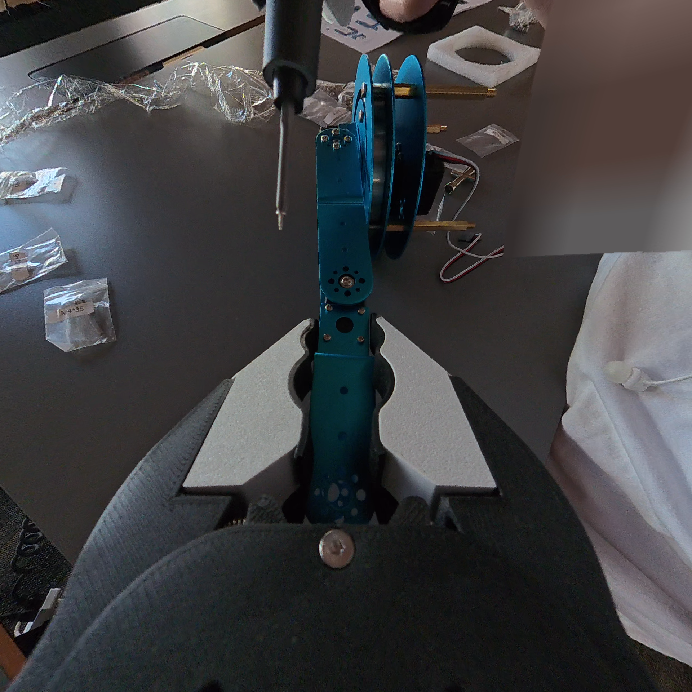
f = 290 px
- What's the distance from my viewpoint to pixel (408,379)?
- 9.4 cm.
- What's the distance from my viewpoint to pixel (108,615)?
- 4.3 cm.
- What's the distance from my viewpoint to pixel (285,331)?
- 21.7 cm.
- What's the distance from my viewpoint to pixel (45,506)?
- 16.2 cm.
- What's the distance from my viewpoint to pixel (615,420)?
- 16.3 cm.
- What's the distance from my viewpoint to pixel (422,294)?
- 23.7 cm.
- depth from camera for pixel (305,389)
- 10.9 cm.
